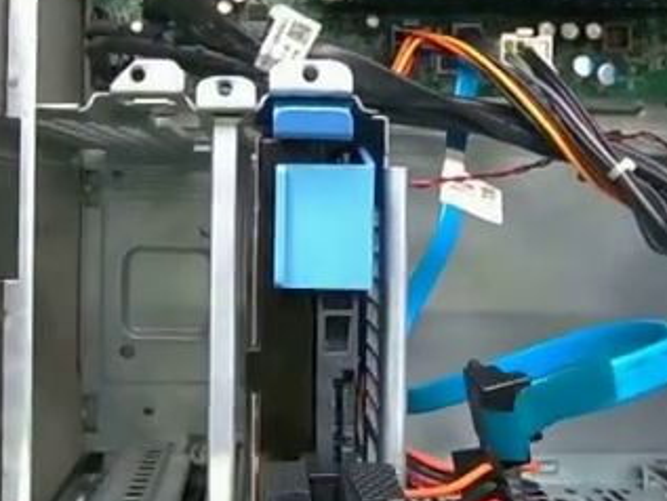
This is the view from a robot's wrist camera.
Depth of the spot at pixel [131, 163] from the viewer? approximately 13 inches
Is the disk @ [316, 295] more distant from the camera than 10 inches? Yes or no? no
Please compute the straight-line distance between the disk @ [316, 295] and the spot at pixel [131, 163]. approximately 6 inches
